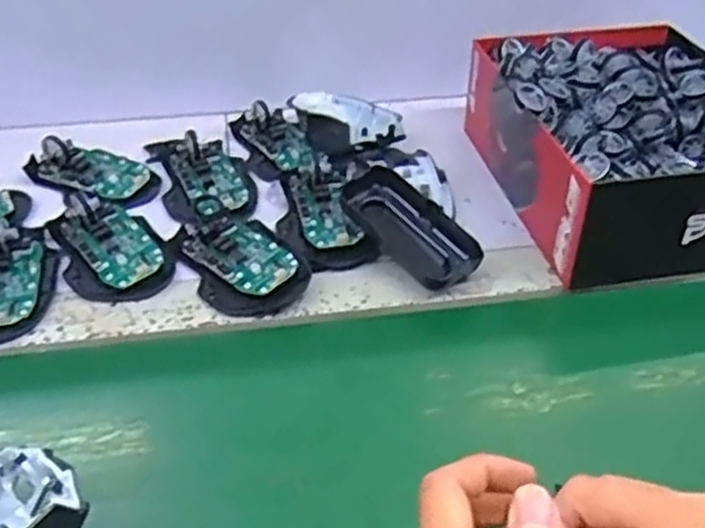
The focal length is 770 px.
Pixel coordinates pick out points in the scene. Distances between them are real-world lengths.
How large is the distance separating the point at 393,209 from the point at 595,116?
7.28 inches

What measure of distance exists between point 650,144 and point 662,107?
0.034 meters

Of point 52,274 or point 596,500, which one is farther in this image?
point 52,274

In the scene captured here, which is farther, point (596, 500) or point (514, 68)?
point (514, 68)

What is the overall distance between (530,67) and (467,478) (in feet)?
1.319

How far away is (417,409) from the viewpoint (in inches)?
18.05

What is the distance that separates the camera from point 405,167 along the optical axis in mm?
599

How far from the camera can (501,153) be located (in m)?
0.630

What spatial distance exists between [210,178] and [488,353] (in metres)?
0.278

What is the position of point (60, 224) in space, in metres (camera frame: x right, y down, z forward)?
(-0.219, -0.030, 0.576)

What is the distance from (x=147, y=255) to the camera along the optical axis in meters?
0.546

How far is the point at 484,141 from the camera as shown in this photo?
2.198ft

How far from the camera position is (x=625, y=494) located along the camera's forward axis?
0.943ft

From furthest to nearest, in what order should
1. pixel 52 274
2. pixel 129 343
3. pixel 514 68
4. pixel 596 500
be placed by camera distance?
pixel 514 68 > pixel 52 274 > pixel 129 343 > pixel 596 500

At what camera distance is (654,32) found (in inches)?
27.22

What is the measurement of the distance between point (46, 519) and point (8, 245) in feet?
0.865

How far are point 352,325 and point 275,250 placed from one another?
0.265 ft

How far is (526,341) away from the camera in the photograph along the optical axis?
50.5 cm

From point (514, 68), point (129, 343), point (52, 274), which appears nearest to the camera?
point (129, 343)

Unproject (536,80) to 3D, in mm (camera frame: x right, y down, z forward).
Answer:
(145, -145, 603)

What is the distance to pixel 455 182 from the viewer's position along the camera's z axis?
64.4 cm

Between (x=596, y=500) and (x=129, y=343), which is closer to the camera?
(x=596, y=500)

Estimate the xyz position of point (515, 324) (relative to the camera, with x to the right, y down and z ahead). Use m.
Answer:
(0.109, 0.040, 0.512)
